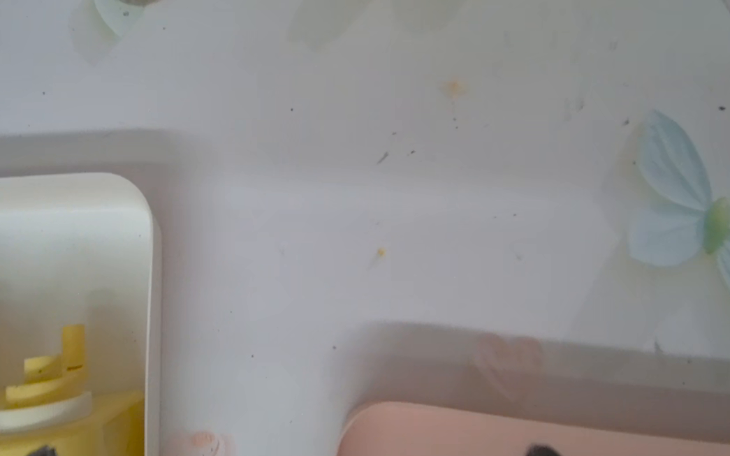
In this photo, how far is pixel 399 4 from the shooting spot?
0.285 m

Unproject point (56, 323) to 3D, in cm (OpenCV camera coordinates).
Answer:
(-16.8, 4.9, 23.5)

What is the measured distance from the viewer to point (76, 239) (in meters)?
0.241

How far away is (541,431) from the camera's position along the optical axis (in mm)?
265

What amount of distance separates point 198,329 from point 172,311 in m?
0.017

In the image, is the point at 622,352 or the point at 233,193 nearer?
the point at 233,193

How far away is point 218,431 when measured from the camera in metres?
0.243

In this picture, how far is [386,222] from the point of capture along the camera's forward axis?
0.269 m

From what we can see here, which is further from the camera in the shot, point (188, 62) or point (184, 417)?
point (188, 62)

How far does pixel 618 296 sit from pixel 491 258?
7.0 centimetres

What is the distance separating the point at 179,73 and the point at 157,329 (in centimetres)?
13.7

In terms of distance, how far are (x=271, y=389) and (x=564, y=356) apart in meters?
0.156

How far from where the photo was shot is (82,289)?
9.42 inches

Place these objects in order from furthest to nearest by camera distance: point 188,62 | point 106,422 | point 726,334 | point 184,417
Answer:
point 726,334, point 188,62, point 184,417, point 106,422

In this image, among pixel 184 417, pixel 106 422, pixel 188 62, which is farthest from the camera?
pixel 188 62

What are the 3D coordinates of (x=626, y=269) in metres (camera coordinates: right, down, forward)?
(0.139, 0.020, 0.285)

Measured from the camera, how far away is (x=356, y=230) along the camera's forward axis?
26.6cm

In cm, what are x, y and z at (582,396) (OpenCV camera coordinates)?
(11.0, 8.1, 27.3)

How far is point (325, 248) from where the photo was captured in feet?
0.859

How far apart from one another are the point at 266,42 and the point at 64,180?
0.135 m

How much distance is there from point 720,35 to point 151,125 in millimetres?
339

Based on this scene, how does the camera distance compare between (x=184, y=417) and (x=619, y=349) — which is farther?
(x=619, y=349)

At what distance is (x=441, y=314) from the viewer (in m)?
0.267
